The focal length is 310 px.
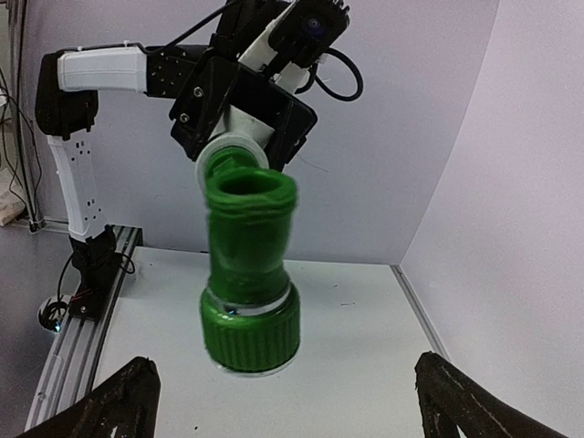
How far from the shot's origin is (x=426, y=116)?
67.0 centimetres

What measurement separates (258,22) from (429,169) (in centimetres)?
64.8

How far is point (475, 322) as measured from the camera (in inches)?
22.77

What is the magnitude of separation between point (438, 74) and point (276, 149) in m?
0.635

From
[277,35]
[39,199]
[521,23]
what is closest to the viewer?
[277,35]

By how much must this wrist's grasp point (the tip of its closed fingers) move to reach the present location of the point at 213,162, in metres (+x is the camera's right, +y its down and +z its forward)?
(-0.036, -0.077, 0.048)

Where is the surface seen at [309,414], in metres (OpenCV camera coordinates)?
(0.042, 0.335, 0.469)

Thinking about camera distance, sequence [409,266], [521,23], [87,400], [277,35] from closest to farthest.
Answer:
[87,400] → [277,35] → [521,23] → [409,266]

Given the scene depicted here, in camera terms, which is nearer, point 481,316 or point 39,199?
point 481,316

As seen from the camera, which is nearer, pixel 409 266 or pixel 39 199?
pixel 39 199

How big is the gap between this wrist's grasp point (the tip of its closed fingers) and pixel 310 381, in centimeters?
50.1

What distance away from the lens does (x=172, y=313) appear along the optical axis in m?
0.594

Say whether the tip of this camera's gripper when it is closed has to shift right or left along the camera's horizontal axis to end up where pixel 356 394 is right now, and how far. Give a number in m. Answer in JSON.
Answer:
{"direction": "right", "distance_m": 0.131}

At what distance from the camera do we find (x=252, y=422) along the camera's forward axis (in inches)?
17.31

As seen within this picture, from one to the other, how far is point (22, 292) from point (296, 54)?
70.6 centimetres

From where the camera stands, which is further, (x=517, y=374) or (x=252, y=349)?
(x=517, y=374)

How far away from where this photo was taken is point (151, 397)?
0.085m

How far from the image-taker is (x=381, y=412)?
487mm

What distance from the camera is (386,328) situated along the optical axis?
671mm

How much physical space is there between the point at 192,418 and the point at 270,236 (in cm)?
47.1

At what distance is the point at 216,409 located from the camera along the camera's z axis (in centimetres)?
44.6

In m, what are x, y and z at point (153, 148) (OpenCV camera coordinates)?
(-0.288, -0.156, 0.638)

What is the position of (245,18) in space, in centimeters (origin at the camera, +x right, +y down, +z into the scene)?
(-3.6, -18.1, 24.3)

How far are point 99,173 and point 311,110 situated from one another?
24.70 inches

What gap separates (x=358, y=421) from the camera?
46.8cm

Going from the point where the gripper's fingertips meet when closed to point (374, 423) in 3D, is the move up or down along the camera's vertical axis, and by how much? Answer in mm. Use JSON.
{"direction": "down", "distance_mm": 313}

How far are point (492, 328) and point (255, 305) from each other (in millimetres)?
637
